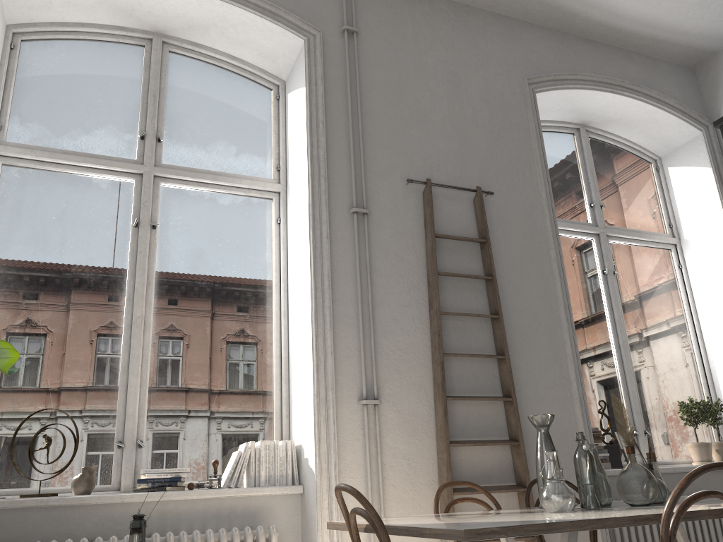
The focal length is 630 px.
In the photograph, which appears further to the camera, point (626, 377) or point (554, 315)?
point (626, 377)

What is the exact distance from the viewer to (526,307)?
413cm

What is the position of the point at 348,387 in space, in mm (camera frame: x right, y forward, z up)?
(-72, 3470, -618)

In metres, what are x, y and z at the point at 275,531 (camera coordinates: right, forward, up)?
(-0.44, 3.18, -1.29)

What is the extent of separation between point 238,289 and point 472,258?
4.98 ft

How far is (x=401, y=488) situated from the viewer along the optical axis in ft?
11.1

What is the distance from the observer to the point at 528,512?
2.45m

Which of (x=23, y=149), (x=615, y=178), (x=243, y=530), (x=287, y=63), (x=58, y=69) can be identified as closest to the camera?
(x=243, y=530)

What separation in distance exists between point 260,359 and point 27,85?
222 cm

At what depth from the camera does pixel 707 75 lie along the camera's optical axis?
5.67 metres

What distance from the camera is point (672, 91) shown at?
5.54m

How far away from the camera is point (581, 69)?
5151mm

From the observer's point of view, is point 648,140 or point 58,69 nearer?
point 58,69

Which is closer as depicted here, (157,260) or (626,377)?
(157,260)

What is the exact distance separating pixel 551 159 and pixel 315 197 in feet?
8.43

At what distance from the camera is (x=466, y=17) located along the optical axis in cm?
482

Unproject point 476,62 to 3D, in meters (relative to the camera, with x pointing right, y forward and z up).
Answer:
(0.87, 4.70, 1.61)

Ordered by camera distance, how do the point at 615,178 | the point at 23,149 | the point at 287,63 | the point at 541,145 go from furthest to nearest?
1. the point at 615,178
2. the point at 541,145
3. the point at 287,63
4. the point at 23,149

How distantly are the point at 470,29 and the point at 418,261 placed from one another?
6.73 feet

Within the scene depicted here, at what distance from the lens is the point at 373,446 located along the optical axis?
3.42 m

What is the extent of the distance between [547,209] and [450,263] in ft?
3.08

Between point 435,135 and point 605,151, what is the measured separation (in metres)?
2.21

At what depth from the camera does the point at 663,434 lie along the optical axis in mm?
4889
